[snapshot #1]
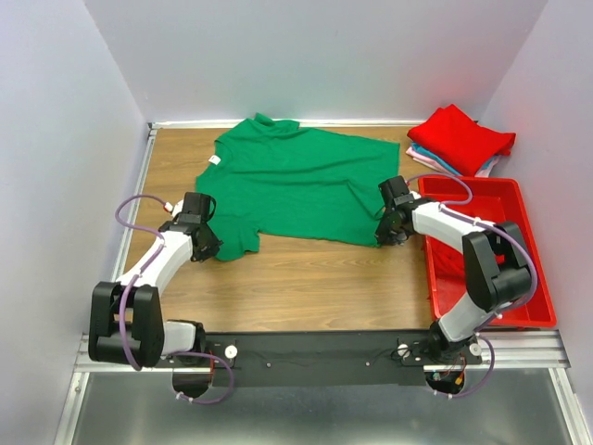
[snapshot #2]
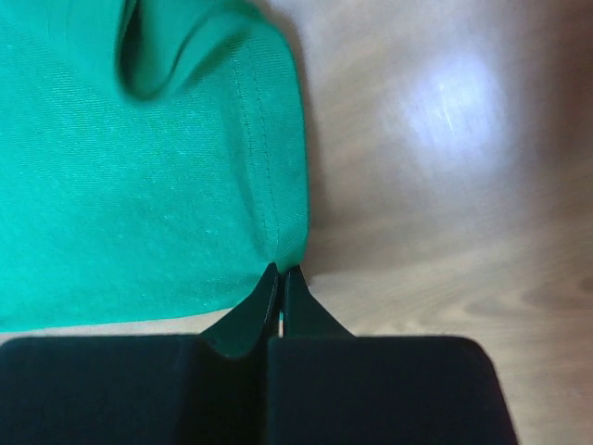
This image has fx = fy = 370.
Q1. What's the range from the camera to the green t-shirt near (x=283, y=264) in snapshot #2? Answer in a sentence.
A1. Its depth is about 14.6 centimeters.

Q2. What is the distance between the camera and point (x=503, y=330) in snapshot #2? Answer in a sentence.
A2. It's 15.3 centimeters away.

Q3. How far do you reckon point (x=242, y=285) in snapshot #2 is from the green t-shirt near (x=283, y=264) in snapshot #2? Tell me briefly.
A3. ~2.6 centimeters

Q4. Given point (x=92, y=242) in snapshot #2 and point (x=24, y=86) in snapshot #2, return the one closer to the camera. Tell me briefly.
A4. Point (x=24, y=86) in snapshot #2, by the look of it.

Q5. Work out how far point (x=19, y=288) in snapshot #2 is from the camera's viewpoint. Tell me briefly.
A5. Looks like 18.3 centimeters.

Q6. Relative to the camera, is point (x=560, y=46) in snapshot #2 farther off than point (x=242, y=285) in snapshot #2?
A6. nope

